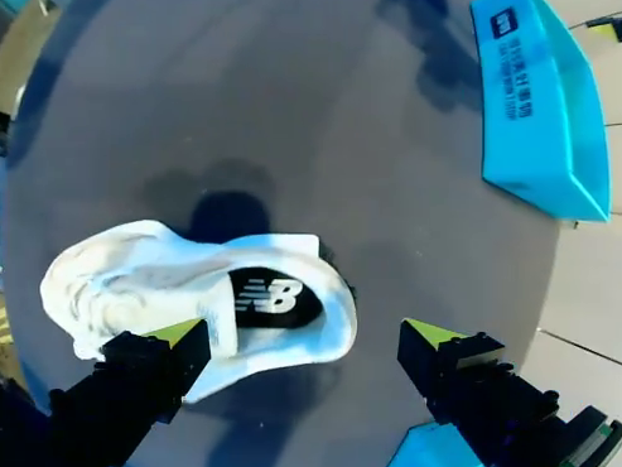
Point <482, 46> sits 28.4 cm from the camera.
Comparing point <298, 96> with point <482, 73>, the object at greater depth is point <482, 73>.
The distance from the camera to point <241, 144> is 23.4 cm.
